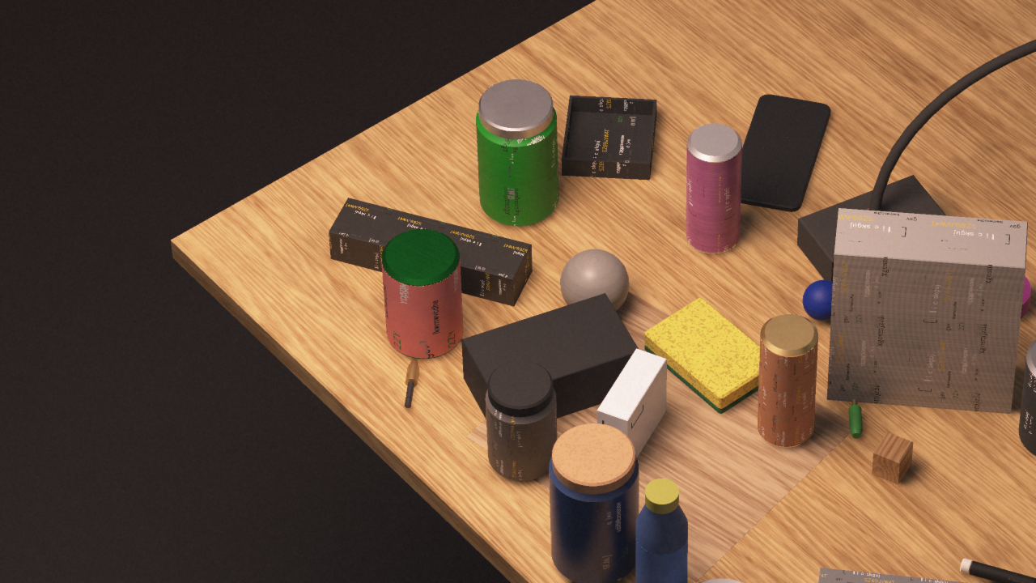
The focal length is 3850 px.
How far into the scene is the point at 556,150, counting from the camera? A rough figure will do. 377 cm.
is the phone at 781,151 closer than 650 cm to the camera Yep.
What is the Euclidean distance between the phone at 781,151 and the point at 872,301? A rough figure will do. 36 cm.
